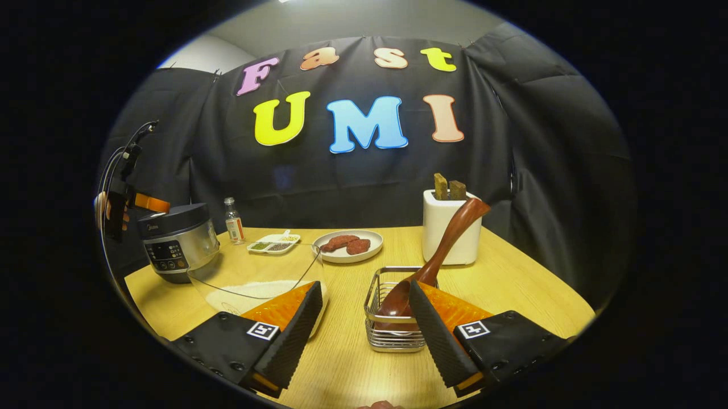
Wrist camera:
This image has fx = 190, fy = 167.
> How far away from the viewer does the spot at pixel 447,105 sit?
About 67.2 cm.
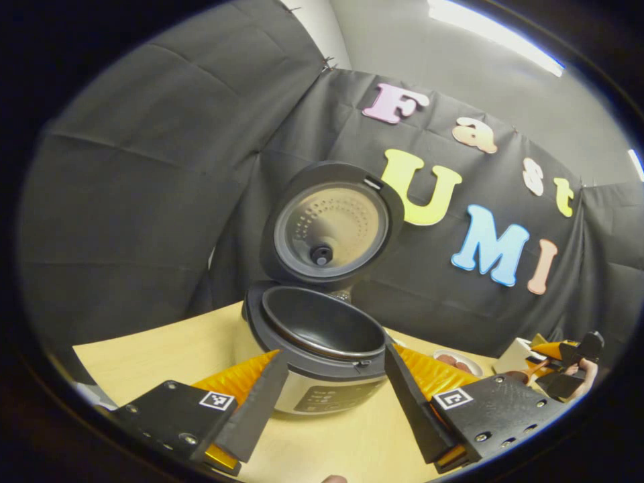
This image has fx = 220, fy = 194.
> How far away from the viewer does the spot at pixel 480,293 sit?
About 73.6 cm.
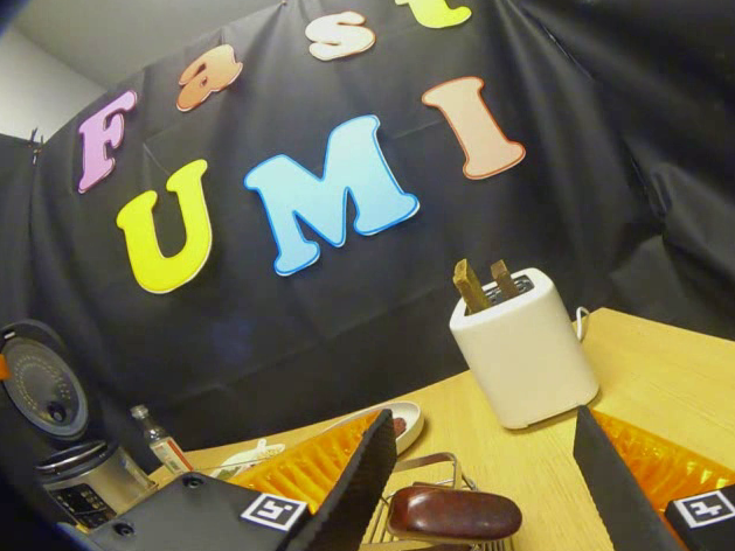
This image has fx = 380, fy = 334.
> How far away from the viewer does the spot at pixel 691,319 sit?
About 58.7 cm.
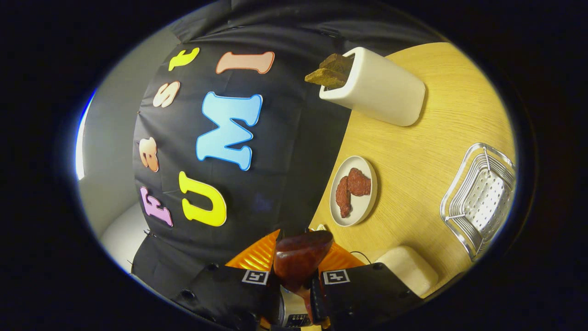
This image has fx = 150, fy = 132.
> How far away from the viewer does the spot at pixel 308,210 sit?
About 66.6 cm.
